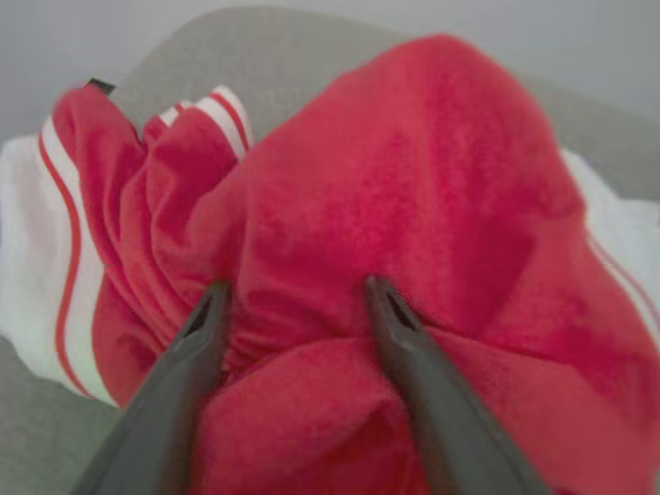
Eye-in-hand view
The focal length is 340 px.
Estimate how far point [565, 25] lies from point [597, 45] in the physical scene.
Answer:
Roughly 34 mm in a straight line.
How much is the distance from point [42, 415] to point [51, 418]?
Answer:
I get 4 mm.
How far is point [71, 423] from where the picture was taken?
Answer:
126 mm or so.
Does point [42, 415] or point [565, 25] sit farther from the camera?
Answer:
It's point [565, 25].
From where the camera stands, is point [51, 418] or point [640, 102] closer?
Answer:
Closer: point [51, 418]
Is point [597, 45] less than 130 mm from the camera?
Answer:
no
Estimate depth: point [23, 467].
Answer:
I'd say 118 mm.
